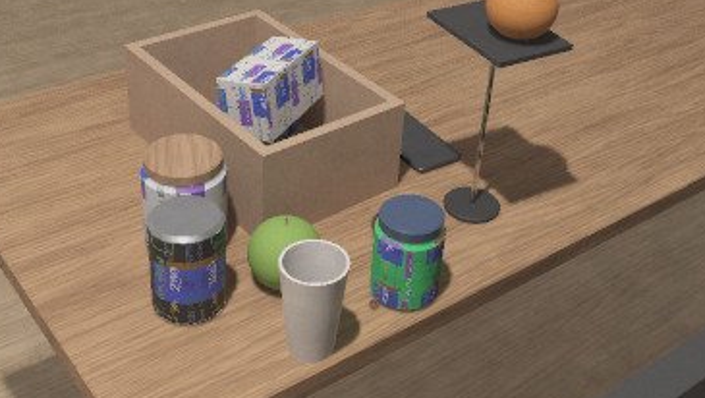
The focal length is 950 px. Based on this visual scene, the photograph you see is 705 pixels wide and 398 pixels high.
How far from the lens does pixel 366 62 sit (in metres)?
1.43

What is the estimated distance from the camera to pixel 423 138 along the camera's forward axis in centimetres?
125.1

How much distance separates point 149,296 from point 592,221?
1.710ft

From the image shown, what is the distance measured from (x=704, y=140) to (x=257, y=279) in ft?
2.24

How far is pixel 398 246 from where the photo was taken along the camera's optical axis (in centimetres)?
94.3

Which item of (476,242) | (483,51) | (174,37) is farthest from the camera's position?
(174,37)

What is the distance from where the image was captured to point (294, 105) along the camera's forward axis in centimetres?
111.8

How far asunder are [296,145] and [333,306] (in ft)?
0.69

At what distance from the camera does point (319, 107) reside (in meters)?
1.22

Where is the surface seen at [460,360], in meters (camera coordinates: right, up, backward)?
(0.242, -0.358, -2.144)

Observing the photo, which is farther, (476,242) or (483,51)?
(476,242)

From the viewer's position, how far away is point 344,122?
1.06 m

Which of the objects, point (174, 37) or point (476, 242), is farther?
point (174, 37)

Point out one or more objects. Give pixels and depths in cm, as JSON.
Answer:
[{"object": "can", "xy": [188, 259], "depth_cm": 90.8}, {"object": "box", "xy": [271, 85], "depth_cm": 106.1}, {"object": "jar", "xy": [408, 252], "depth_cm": 94.2}, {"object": "cup", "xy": [311, 302], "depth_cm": 87.1}]

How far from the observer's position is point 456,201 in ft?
3.74

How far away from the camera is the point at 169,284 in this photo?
3.047ft

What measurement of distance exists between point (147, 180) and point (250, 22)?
367 mm

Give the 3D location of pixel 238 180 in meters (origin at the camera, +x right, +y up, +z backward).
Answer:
(-0.125, 0.021, -1.057)
